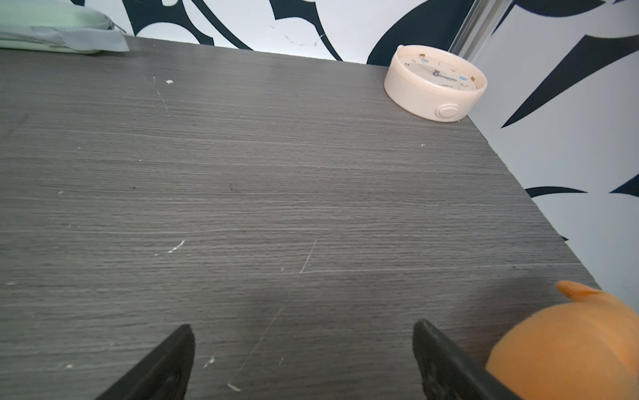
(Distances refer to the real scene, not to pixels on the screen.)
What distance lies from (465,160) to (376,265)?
0.608ft

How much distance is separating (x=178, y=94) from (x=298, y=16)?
218 mm

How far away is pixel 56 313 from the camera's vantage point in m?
0.12

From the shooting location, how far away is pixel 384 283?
15.7 cm

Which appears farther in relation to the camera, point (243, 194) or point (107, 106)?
point (107, 106)

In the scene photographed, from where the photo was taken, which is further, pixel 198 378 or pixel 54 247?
pixel 54 247

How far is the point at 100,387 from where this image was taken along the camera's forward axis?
4.31 inches

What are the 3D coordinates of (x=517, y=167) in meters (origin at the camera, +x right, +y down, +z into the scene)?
(0.279, -0.039, 0.304)

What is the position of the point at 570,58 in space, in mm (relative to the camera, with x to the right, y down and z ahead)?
(291, -147, 251)

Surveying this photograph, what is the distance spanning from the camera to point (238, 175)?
196mm

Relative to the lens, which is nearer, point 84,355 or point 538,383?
point 538,383

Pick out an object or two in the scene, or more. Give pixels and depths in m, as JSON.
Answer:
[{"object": "orange plush toy", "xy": [569, 345], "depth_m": 0.099}]

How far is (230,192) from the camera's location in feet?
0.60

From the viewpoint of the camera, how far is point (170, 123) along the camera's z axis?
0.23 meters

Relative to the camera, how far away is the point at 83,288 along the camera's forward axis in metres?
0.13

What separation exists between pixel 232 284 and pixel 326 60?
1.176 feet

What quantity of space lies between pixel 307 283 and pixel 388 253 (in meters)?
0.07

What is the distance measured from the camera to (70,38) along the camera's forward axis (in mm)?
264
